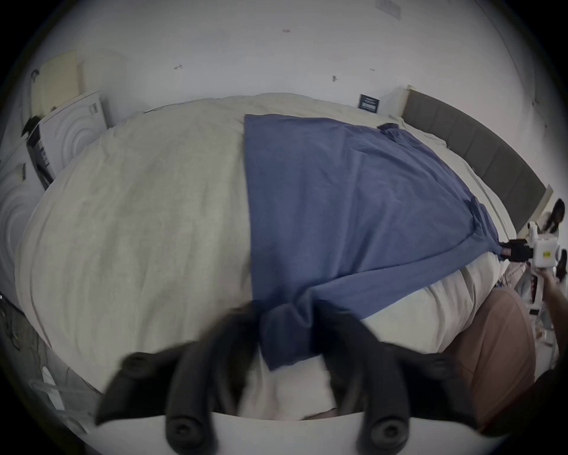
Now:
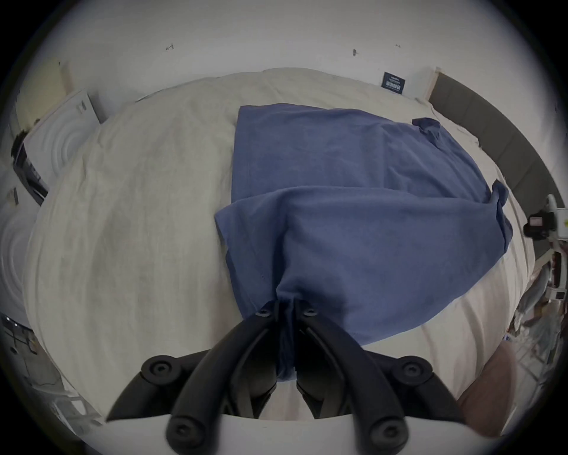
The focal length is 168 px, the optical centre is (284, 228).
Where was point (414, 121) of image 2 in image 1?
[378, 126]
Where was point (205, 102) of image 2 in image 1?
[215, 112]
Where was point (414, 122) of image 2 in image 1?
[378, 127]
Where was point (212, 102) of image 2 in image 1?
[221, 112]
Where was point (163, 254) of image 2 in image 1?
[198, 176]
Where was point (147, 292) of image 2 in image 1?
[182, 195]
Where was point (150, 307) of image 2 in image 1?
[182, 202]
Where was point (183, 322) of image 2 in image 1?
[209, 205]
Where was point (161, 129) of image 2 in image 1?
[183, 125]
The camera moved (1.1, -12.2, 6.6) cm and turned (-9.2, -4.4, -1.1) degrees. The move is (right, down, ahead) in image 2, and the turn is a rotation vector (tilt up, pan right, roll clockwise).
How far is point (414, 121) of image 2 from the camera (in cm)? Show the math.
Same point in image 1: (378, 126)
Lens distortion: too large to triangulate
Depth by eye ~ 31.3 cm
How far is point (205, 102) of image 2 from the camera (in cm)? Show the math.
Same point in image 1: (215, 112)
Lens distortion: too large to triangulate
Depth by eye ~ 28.7 cm
